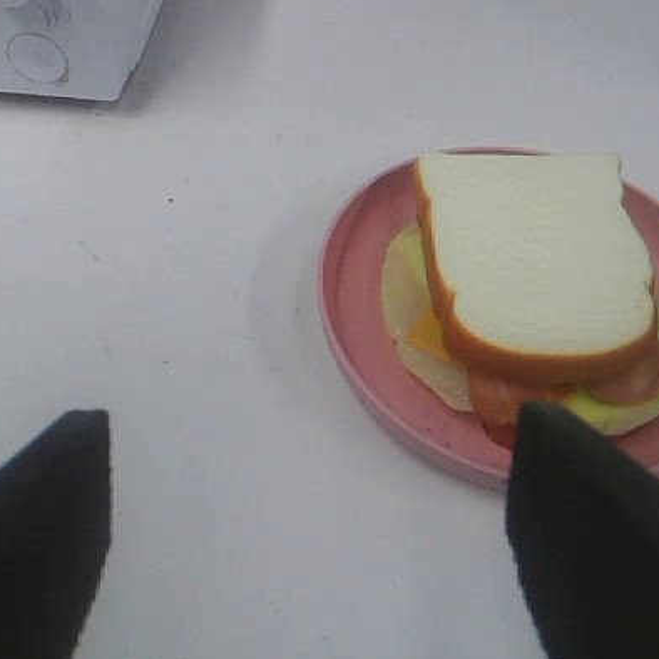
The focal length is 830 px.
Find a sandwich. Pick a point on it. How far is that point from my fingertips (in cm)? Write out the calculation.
Where the fingertips would meet: pixel (310, 467), depth: about 12.0 cm
Sandwich: pixel (519, 296), depth: about 38.6 cm
Ahead = object depth - fingertip depth = 38.6 - 12.0 = 26.6 cm
Right of the fingertips: about 9.6 cm
Down from the fingertips: about -1.0 cm
Straight-line distance = sqrt(ahead^2 + right^2 + down^2) = sqrt(26.6^2 + 9.6^2 + (-1.0)^2) = 28.3 cm
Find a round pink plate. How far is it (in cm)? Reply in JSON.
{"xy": [445, 435], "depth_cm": 39.1}
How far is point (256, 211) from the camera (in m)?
0.491
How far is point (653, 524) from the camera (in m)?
0.085
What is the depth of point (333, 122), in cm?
54.6
